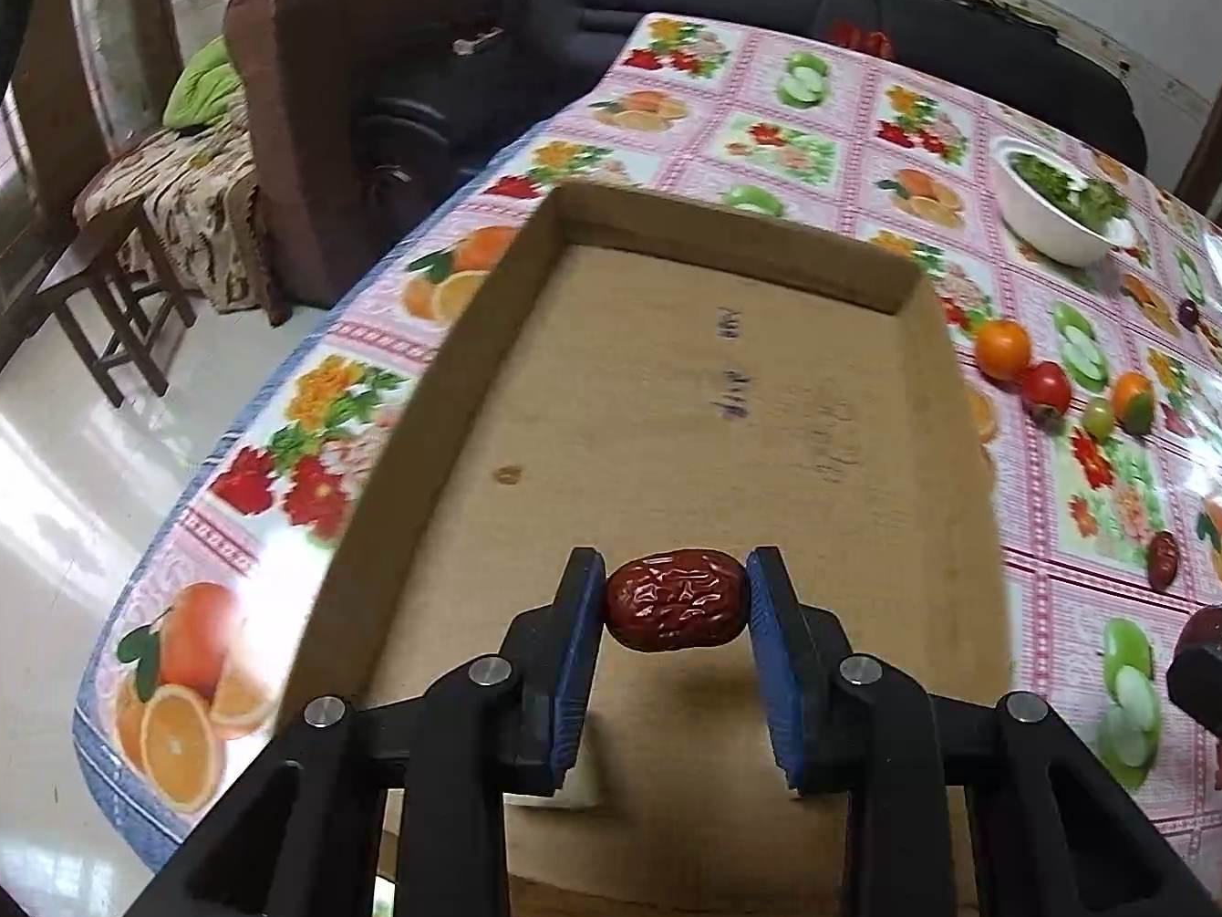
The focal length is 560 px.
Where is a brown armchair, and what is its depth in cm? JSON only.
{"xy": [308, 27], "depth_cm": 75.6}
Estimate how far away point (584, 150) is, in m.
0.38
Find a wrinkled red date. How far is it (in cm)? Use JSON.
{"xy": [673, 600], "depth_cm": 10.8}
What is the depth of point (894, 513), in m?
0.21
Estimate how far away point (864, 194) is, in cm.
38.5
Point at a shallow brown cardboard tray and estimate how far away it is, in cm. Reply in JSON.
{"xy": [657, 374], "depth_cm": 24.5}
